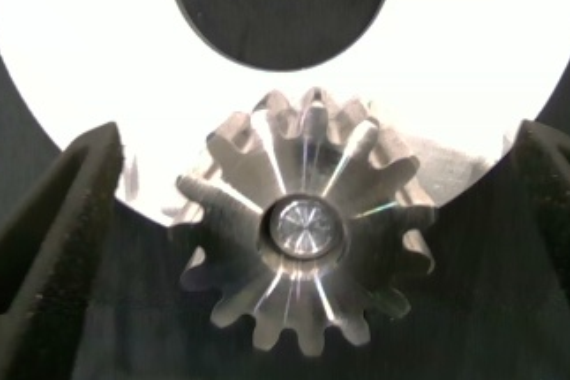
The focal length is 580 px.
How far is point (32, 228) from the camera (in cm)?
9.4
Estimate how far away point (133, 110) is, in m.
0.13
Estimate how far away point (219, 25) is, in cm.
13.6
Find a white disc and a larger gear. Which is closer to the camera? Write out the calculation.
White disc: pixel (456, 64), depth ≈ 12.6 cm
Larger gear: pixel (306, 214), depth ≈ 10.5 cm
Compare the depths: 10.5 < 12.6
Closer: larger gear
